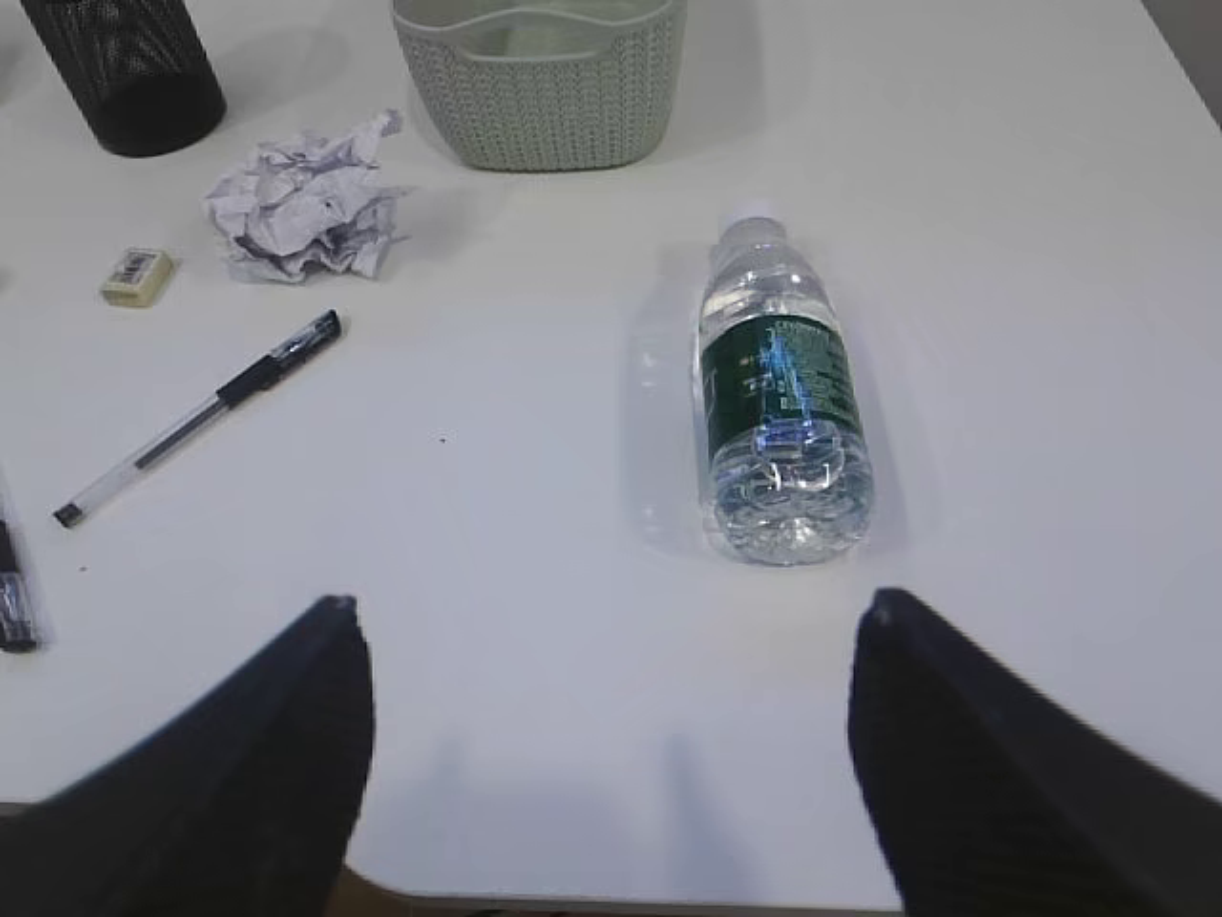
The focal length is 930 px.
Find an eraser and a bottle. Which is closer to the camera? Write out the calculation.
Eraser: pixel (142, 272), depth: about 48.3 cm
Bottle: pixel (791, 488), depth: about 33.7 cm
Comparison: 33.7 < 48.3
Closer: bottle
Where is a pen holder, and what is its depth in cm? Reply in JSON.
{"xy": [134, 65], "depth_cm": 52.5}
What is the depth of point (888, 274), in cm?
46.6
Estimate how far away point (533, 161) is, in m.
0.524
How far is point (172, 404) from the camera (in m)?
0.442
